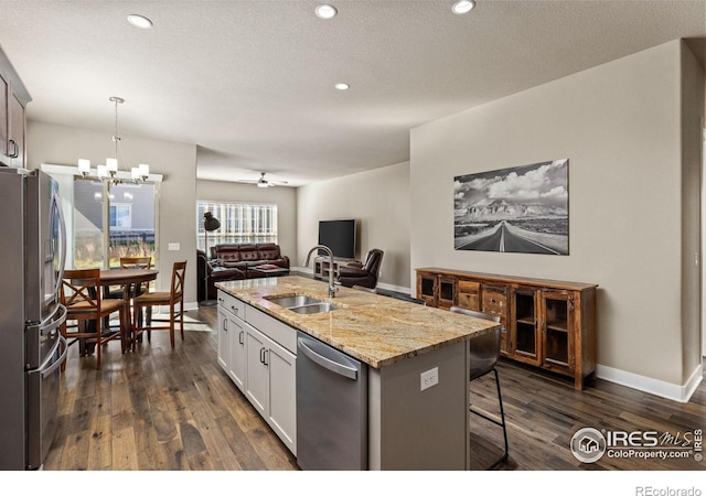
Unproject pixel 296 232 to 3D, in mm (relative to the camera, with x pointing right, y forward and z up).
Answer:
(-1832, 11375, 516)

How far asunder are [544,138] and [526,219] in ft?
2.67

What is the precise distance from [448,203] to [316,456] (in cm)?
346

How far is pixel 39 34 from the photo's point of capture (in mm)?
2631

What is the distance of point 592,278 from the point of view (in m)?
3.17

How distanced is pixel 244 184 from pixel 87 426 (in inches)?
336

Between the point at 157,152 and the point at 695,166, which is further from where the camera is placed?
the point at 157,152

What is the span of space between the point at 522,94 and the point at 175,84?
3.52 m

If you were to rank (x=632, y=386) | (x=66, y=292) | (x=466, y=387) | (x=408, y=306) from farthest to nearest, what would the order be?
(x=66, y=292), (x=632, y=386), (x=408, y=306), (x=466, y=387)

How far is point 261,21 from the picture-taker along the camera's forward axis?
2471mm

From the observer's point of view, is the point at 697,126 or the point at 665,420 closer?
the point at 665,420

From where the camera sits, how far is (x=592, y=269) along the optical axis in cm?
317

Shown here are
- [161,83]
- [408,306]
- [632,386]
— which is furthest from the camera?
[161,83]

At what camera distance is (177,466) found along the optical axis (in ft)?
6.50

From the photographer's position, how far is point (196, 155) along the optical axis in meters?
6.45

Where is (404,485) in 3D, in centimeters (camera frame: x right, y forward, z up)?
(16, 107, -72)

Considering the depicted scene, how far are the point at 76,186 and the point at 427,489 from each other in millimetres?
5928

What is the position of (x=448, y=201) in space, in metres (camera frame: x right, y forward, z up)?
(1.21, 4.48, 0.59)

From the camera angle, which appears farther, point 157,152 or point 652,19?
point 157,152

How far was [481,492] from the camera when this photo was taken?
105 centimetres

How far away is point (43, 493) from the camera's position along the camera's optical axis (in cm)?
103

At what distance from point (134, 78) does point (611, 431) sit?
4.84m

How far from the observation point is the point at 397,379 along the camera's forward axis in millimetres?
1442
